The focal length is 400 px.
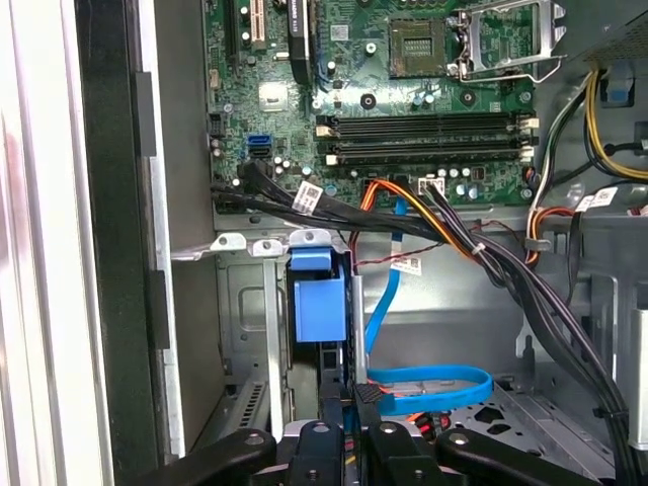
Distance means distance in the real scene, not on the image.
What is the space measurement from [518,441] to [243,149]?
27.4 centimetres

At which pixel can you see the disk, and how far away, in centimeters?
(322,309), 17.0 centimeters

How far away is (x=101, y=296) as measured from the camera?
0.15 m

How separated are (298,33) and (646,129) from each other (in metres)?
0.28

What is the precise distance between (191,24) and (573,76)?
281 millimetres

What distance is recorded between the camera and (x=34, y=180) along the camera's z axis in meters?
0.33

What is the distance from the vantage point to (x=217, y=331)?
1.021 ft

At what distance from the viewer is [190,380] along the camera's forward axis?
0.771 ft

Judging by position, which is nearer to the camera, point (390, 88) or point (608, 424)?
point (608, 424)

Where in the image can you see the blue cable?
[427,402]

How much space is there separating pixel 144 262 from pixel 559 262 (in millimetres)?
253

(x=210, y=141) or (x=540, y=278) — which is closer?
(x=540, y=278)

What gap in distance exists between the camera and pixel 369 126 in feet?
0.97

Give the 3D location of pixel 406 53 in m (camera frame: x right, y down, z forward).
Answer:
(0.063, -0.145, 0.298)

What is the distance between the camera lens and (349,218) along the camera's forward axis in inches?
9.45

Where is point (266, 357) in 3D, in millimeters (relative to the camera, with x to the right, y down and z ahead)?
(-45, 90, 328)

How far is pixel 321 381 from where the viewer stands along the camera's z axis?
0.581 feet

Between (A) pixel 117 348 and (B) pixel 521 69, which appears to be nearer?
(A) pixel 117 348

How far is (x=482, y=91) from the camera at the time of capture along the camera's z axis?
30.1 centimetres
